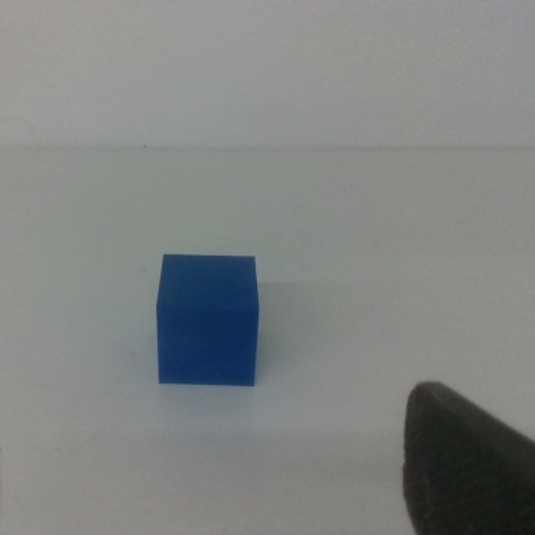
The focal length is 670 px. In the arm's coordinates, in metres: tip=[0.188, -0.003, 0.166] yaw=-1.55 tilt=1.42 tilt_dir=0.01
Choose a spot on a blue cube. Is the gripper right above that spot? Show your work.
Blue cube: pixel (210, 318)
Going straight down, the gripper lands: below the image
Gap right in the image ~ 0.009 m
Gap up in the image ~ 0.182 m
Image right, in the arm's axes = (cos(yaw), sin(yaw)) = (cos(-1.55), sin(-1.55)) = (0.021, -1.000)
Image up, in the arm's axes = (-sin(yaw), cos(yaw)) = (1.000, 0.021)
Move = gap right * image right + gap up * image up = 0.009 * (0.021, -1.000) + 0.182 * (1.000, 0.021) = (0.182, -0.005) m
Goal = tip + move = (0.188, -0.003) + (0.182, -0.005) = (0.370, -0.008) m
Length of the move = sqrt(0.182**2 + (-0.005)**2) = 0.182 m
Lined up (within 0.02 m)? 0.182 >= 0.02, so no
